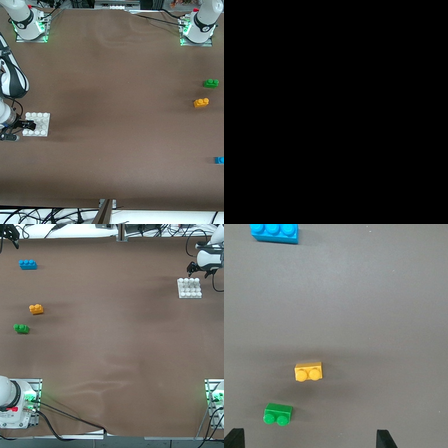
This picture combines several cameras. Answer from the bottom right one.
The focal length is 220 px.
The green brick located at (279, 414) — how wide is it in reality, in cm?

6.6 centimeters

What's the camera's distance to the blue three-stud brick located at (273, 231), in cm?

44.8 centimeters

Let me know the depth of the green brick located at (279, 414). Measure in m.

0.531 meters

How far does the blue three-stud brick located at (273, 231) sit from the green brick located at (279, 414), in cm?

40.2 centimeters

